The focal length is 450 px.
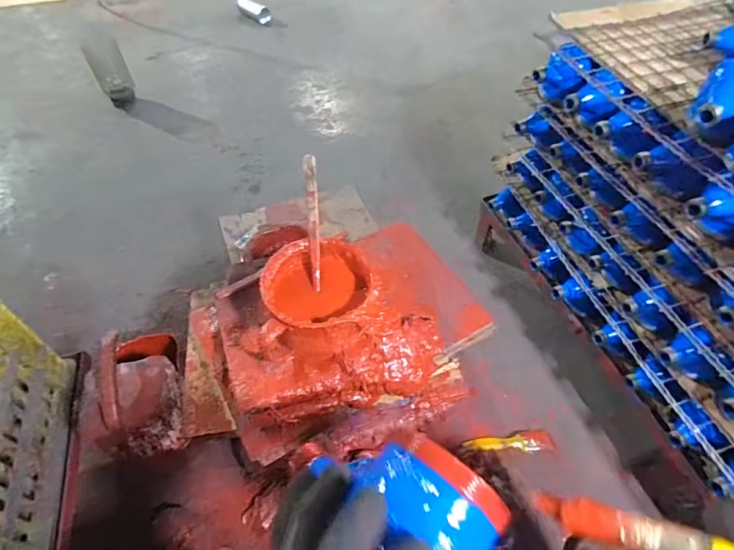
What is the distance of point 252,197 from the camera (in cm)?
144.3

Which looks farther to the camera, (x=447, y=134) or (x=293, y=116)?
(x=293, y=116)

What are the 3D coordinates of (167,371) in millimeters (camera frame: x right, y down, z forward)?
(-317, 154, 709)

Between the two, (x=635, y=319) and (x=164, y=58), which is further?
(x=164, y=58)

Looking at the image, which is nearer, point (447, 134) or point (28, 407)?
point (28, 407)

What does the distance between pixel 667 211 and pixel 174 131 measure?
1687 mm

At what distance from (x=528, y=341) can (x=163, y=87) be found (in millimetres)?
1894

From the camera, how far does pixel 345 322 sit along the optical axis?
0.54 meters

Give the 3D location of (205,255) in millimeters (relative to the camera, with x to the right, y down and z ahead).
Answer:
(-460, -57, 1268)

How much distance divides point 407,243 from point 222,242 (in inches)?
27.61

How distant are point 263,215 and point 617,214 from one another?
3.054 ft

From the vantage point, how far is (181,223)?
4.551ft

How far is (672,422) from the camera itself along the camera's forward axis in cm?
75.7

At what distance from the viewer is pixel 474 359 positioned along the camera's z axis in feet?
3.41

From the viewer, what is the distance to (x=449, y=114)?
1.56 meters

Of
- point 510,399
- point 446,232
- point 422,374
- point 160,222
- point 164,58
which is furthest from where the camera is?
point 164,58

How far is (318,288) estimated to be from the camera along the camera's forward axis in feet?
2.00

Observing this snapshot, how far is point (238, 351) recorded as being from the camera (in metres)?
0.61

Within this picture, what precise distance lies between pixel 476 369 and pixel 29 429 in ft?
2.82

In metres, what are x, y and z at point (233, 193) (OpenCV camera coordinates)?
(-0.435, -0.267, 1.458)

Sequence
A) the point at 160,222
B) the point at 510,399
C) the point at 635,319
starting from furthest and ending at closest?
the point at 160,222 → the point at 510,399 → the point at 635,319

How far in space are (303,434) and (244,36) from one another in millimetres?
2281

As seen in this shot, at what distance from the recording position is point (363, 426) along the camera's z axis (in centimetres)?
83.2
